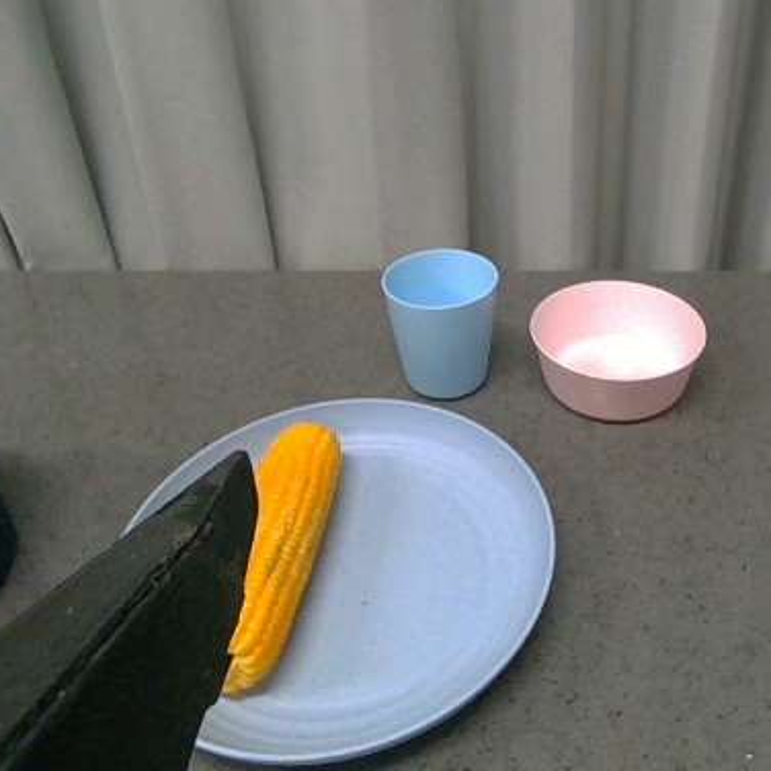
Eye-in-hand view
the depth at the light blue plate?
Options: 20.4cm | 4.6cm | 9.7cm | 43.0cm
43.0cm
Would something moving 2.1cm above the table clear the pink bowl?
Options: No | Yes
No
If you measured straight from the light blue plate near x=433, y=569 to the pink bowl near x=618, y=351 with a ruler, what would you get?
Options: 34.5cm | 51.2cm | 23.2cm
23.2cm
